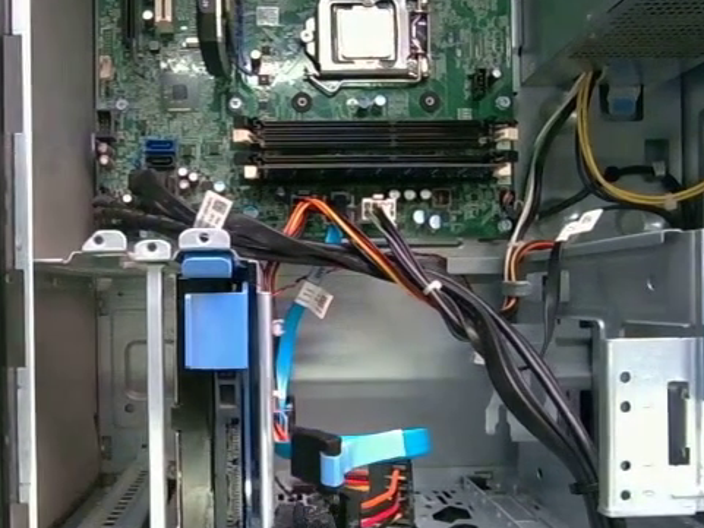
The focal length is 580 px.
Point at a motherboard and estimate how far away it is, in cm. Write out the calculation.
Location: (271, 75)
Opposite edges: (97, 93), (512, 93)
Size in the image = 512 − 97 = 415 px
Physical size ≈ 24.4 cm
Depth = focal length × physical size / size in the image = 580 × 24.4 / 415 = 34.1 cm
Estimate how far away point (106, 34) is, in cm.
33.6
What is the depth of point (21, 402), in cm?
18.7
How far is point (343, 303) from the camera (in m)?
0.36
